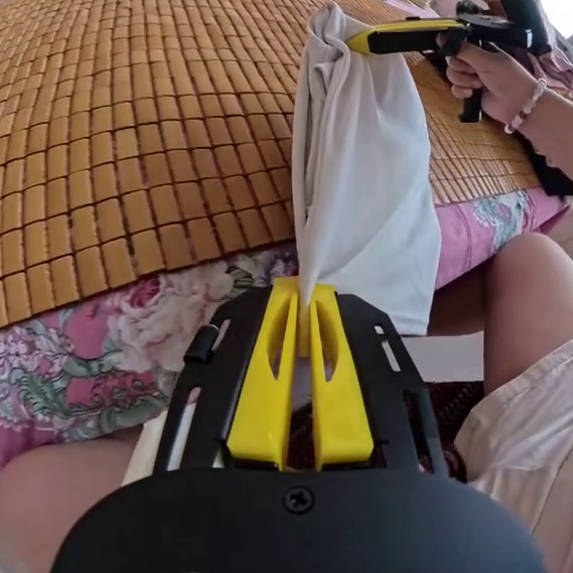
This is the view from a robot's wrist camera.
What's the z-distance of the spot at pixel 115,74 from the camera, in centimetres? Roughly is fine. Close to 28 cm.
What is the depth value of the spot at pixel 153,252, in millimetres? About 244 mm.
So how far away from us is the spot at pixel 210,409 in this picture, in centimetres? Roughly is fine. About 7 cm from the camera.
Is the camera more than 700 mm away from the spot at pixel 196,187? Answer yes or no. no
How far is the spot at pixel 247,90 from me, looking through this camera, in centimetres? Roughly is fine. Somewhere near 34 cm.
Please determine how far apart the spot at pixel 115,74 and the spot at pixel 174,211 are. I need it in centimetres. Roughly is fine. Roughly 25 cm.
